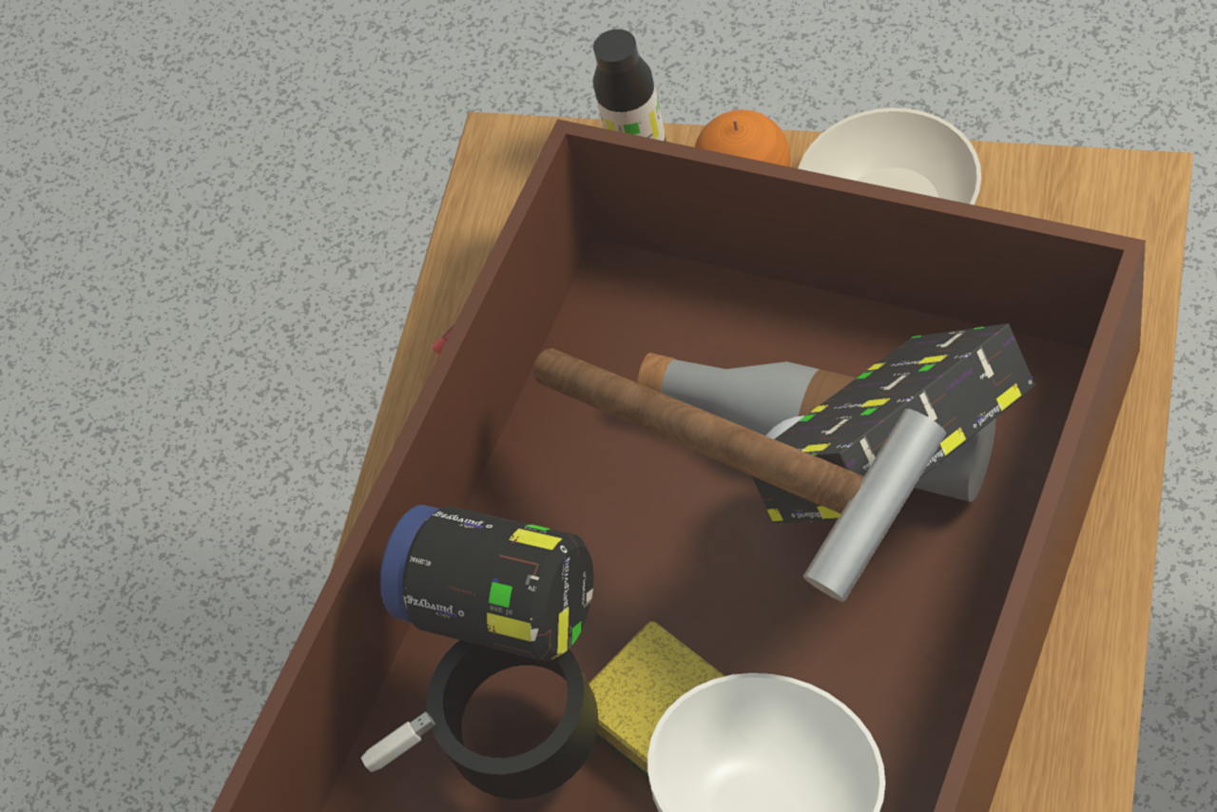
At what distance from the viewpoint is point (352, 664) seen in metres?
1.455

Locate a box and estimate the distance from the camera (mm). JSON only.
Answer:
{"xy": [914, 380], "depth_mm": 1394}

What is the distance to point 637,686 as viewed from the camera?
56.85 inches

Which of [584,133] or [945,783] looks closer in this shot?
[945,783]

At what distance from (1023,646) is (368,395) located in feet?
4.022

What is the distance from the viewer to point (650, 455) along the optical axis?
1.569 m

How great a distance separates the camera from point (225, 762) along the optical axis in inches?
89.40

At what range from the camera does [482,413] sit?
155.8 cm

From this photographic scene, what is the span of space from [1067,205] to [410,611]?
56.3 cm

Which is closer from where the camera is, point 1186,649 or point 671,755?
point 671,755

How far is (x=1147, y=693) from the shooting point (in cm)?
215.9

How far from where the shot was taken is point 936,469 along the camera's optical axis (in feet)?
4.845

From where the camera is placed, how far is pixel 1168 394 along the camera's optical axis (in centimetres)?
153.7

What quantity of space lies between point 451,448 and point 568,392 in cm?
9.0

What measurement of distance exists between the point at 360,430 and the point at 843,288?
3.130ft

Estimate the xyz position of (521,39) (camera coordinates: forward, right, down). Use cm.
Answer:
(272.8, -10.1, -42.4)

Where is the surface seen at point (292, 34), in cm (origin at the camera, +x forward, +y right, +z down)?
(279.1, -37.4, -44.0)

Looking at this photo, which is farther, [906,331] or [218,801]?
[906,331]
